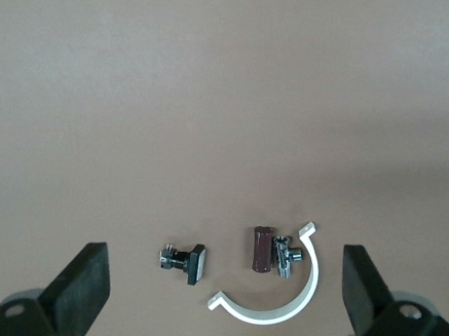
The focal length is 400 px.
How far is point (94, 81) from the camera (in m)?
0.582
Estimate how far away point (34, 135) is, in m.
0.588
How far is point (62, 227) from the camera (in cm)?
59.9
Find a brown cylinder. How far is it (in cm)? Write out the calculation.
Position in the image: (262, 261)
Edge pixels: (262, 272), (264, 227)
Span in the image = √((264 − 262)² + (272 − 227)²) = 45 px
Actual span ≈ 6.5 cm
Depth = focal length × actual span ÷ span in the image = 400 × 6.5 ÷ 45 = 57.8 cm
